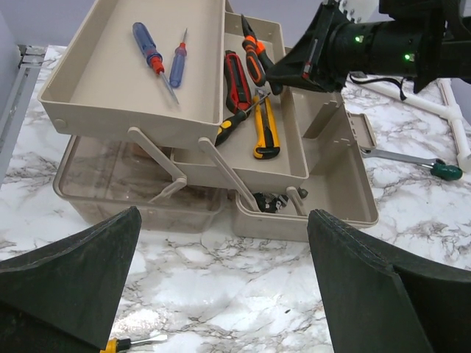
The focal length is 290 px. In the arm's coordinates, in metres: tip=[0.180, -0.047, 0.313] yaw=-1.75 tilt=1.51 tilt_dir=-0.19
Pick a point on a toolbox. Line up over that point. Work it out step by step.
Toolbox: pixel (125, 123)
Where the gripper would land: (187, 322)
Gap right in the image ≈ -0.089 m
Gap up in the image ≈ 0.137 m
Image right, in the arm's axes = (cos(yaw), sin(yaw)) = (cos(-1.75), sin(-1.75)) = (-0.178, -0.984)
Image up, in the arm's axes = (-sin(yaw), cos(yaw)) = (0.984, -0.178)
Move = gap right × image right + gap up × image up = -0.089 × (-0.178, -0.984) + 0.137 × (0.984, -0.178) = (0.151, 0.063) m
Goal = tip + move = (0.180, -0.047) + (0.151, 0.063) = (0.331, 0.016) m
Distance to move = √(0.151² + 0.063²) = 0.164 m
Lined up before the move (within 0.02 m)? 0.164 ≥ 0.02, so no
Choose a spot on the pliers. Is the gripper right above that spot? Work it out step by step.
Pliers: pixel (259, 62)
Where the gripper would land: (187, 322)
Gap right in the image ≈ 0.059 m
Gap up in the image ≈ 0.318 m
Image right, in the arm's axes = (cos(yaw), sin(yaw)) = (cos(-1.75), sin(-1.75)) = (-0.178, -0.984)
Image up, in the arm's axes = (-sin(yaw), cos(yaw)) = (0.984, -0.178)
Move = gap right × image right + gap up × image up = 0.059 × (-0.178, -0.984) + 0.318 × (0.984, -0.178) = (0.302, -0.115) m
Goal = tip + move = (0.180, -0.047) + (0.302, -0.115) = (0.482, -0.162) m
Distance to move = √(0.302² + (-0.115)²) = 0.323 m
Lined up (within 0.02 m)? 0.323 ≥ 0.02, so no
